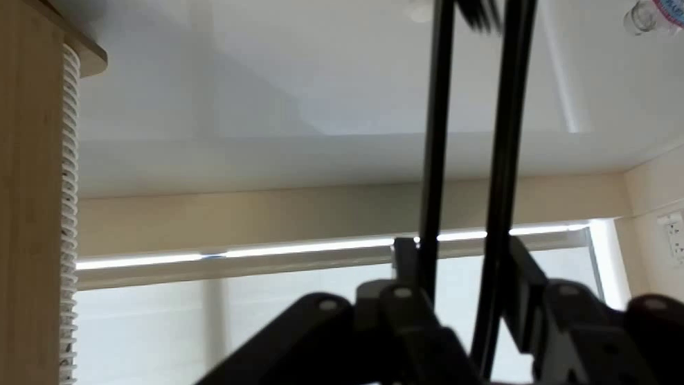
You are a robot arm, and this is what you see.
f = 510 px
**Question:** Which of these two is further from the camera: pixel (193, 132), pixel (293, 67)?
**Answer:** Pixel (193, 132)

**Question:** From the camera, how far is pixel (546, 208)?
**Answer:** 110.9 cm

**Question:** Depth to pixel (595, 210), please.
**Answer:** 113.4 cm

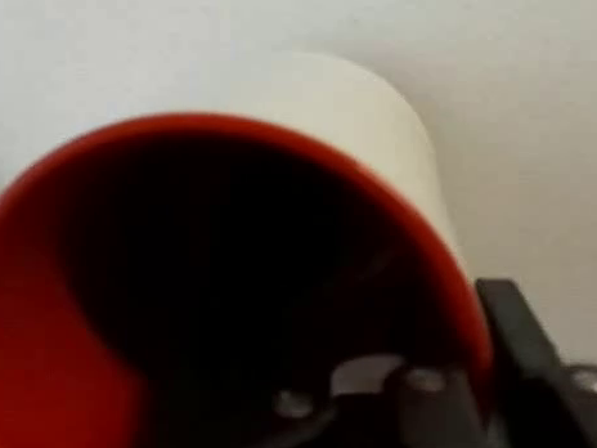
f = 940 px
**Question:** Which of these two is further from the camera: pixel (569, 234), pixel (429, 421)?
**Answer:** Pixel (569, 234)

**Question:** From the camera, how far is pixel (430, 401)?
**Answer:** 12.2 cm

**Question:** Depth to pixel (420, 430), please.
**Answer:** 11.2 cm

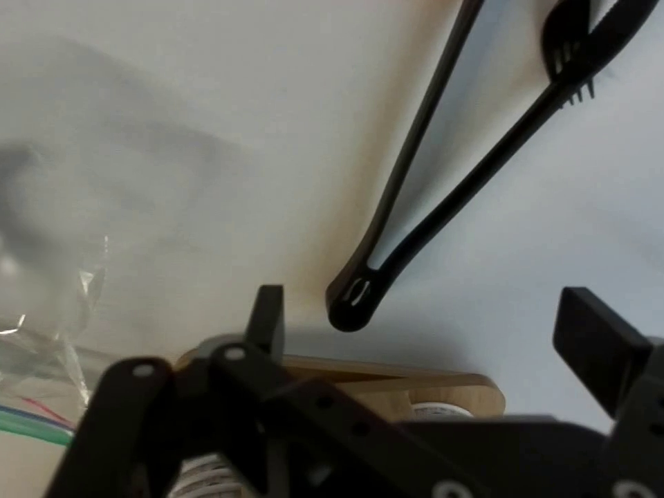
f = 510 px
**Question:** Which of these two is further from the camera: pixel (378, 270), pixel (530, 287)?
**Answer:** Pixel (530, 287)

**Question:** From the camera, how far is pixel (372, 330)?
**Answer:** 31.8 cm

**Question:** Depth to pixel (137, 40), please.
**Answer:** 22.5 cm

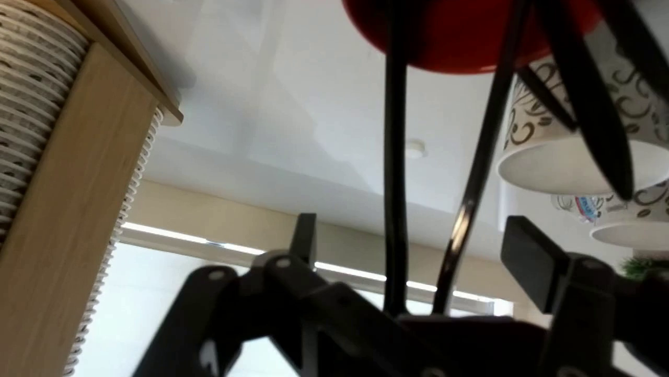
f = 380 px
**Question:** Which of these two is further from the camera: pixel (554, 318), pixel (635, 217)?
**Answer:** Pixel (635, 217)

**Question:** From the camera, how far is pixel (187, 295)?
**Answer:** 10.1 cm

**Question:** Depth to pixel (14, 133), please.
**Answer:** 28.6 cm

